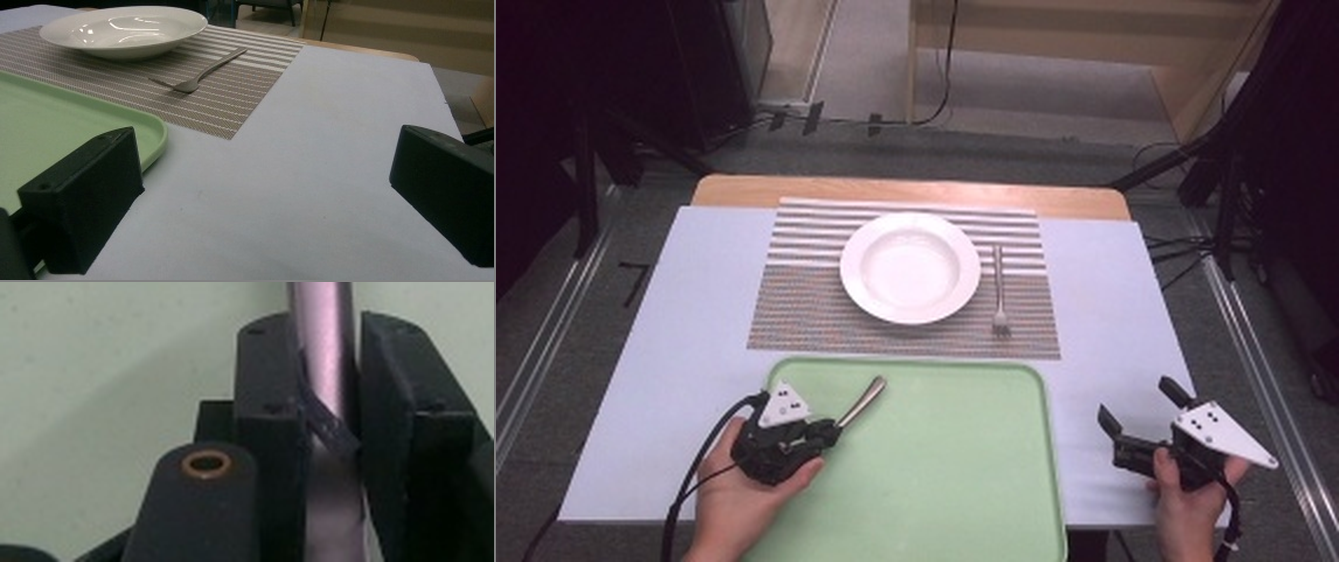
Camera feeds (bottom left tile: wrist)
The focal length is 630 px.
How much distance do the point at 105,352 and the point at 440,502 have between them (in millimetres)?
71

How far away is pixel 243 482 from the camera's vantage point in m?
0.072

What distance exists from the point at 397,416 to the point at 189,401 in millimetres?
50

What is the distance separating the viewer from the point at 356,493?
95mm

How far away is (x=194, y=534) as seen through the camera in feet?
0.209

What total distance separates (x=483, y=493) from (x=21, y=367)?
0.087 meters

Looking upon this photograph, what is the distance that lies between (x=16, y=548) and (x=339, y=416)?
2.05 inches

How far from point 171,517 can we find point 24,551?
15 mm

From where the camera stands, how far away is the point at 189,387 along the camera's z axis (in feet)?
0.400

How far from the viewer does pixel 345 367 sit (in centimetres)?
10.1

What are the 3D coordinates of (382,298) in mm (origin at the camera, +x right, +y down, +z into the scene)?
(29, -27, 134)

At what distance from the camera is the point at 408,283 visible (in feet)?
0.444

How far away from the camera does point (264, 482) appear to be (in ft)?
0.266

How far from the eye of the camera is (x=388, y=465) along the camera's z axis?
0.085 meters

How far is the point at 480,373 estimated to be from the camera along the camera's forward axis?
0.131m

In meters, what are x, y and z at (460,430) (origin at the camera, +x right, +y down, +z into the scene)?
(0.026, 0.001, 0.077)

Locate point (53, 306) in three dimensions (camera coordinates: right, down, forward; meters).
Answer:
(-0.038, -0.023, 0.124)

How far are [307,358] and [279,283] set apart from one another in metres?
0.035
